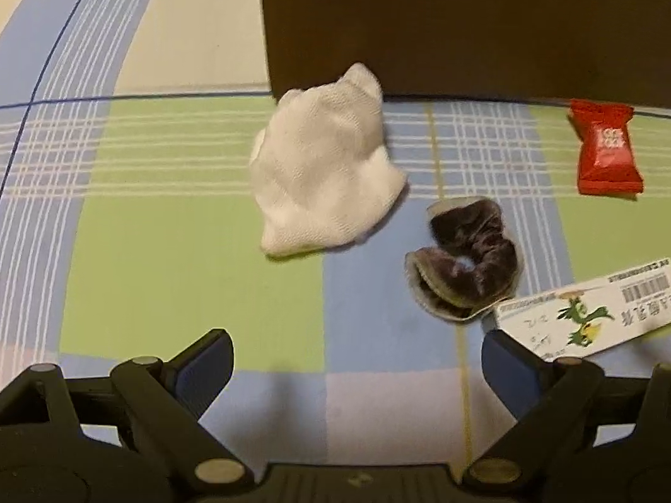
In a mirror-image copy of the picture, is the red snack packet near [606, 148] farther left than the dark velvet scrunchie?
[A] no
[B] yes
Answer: B
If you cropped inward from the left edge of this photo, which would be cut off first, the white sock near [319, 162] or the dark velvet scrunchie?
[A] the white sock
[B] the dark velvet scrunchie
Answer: A
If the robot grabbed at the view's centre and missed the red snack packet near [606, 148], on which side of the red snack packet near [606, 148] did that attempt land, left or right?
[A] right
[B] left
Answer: B
